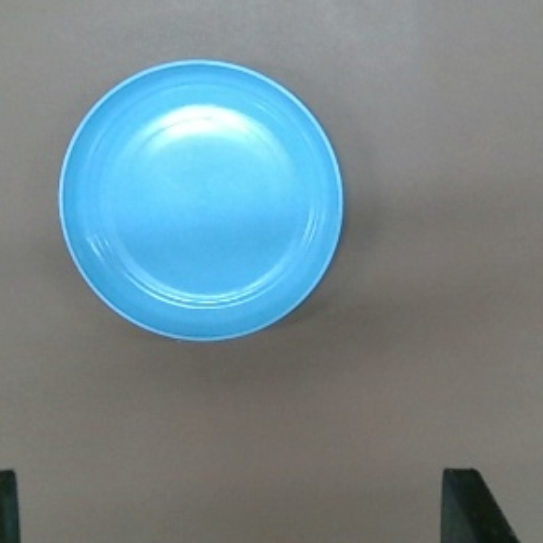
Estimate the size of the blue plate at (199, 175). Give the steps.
Physical span ≈ 19.7 cm
Edge pixels: (60, 200), (341, 200)
Apparent span = 341 - 60 = 281 px
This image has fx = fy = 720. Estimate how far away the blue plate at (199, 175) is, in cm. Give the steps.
Distance = focal length * physical span / apparent span = 720 * 19.7 / 281 = 50.5 cm
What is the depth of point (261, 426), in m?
0.56
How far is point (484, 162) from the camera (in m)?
0.52
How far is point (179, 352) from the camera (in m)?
0.55
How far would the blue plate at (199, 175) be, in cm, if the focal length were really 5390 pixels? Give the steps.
Distance = focal length * physical span / apparent span = 5390 * 19.7 / 281 = 377.9 cm
